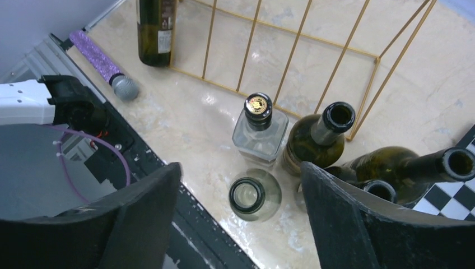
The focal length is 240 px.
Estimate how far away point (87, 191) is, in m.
0.521
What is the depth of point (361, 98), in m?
0.519
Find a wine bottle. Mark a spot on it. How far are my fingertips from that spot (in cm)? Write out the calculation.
Where the fingertips would meet: pixel (238, 181), depth ~ 14.8 cm
Wine bottle: pixel (152, 59), depth ~ 52.8 cm
Forward = object depth - fingertip depth = 52.8 - 14.8 = 38.0 cm
Right of the fingertips ~ -19.3 cm
Down from the fingertips ~ -19.8 cm
Straight-line distance = sqrt(forward**2 + right**2 + down**2) = sqrt(38.0**2 + (-19.3)**2 + (-19.8)**2) = 47.0 cm
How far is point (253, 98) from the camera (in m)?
0.246
